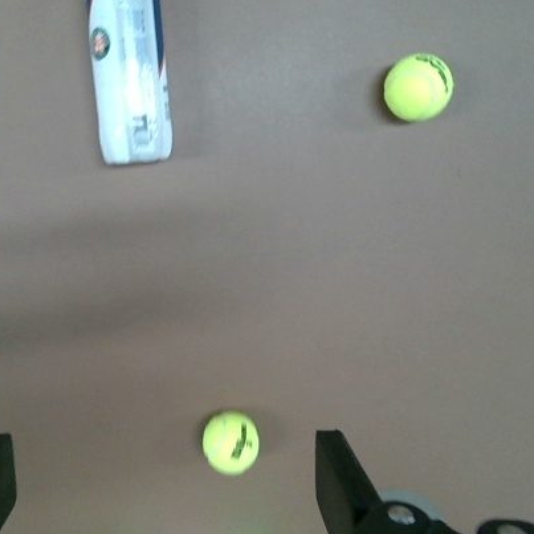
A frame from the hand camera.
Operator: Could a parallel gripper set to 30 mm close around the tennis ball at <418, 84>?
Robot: no
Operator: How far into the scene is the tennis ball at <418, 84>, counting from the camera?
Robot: 51.0 cm.
